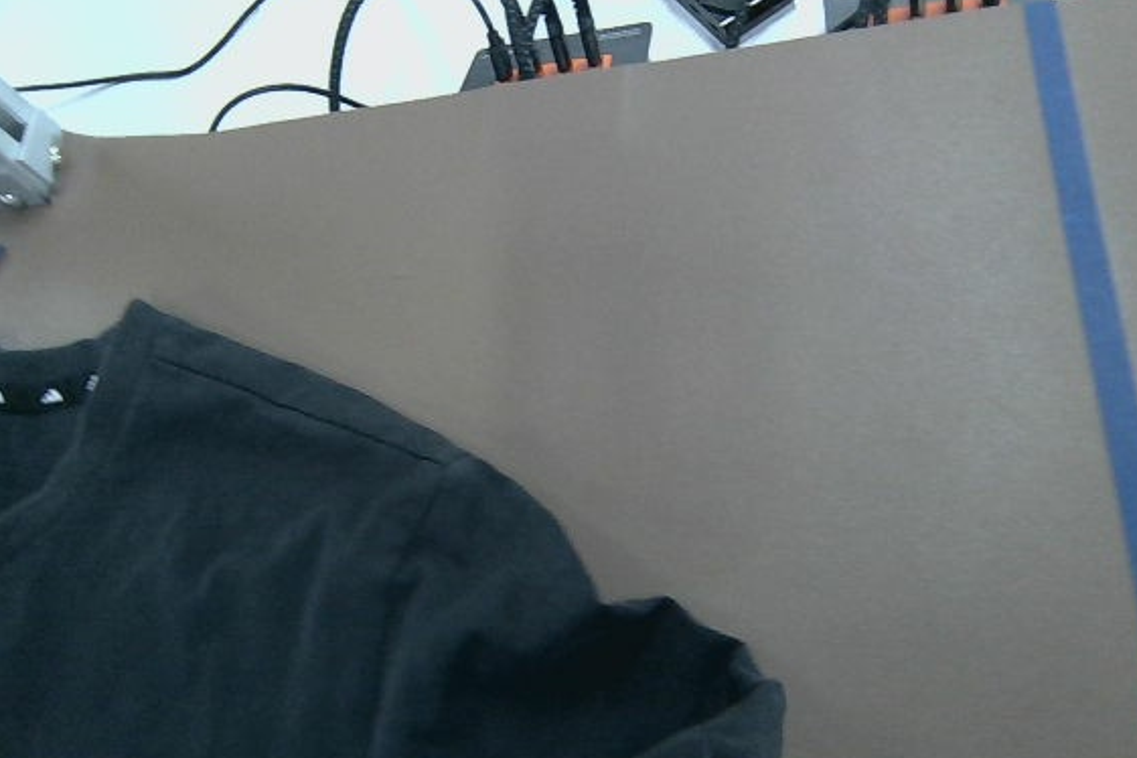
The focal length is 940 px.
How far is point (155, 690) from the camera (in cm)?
27.5
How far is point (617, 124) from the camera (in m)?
0.328
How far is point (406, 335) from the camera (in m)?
0.316
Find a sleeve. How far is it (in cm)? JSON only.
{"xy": [604, 738], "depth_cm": 24.5}
